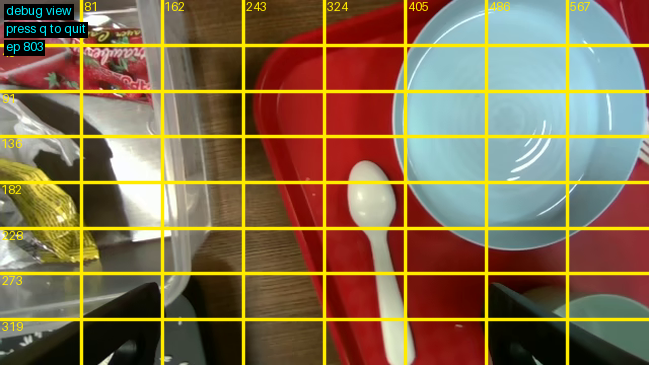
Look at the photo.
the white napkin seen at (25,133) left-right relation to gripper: left
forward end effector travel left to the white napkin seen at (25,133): 11.4 cm
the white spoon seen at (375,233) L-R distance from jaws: right 3.7 cm
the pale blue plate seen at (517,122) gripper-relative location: right 14.5 cm, then up 0.5 cm, then forward 17.1 cm
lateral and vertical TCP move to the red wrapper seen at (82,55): left 14.5 cm, then up 5.5 cm
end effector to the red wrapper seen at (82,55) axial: 13.7 cm
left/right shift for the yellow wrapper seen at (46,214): left 16.6 cm
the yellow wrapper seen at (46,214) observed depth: 19.4 cm
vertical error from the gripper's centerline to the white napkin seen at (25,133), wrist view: up 1.4 cm
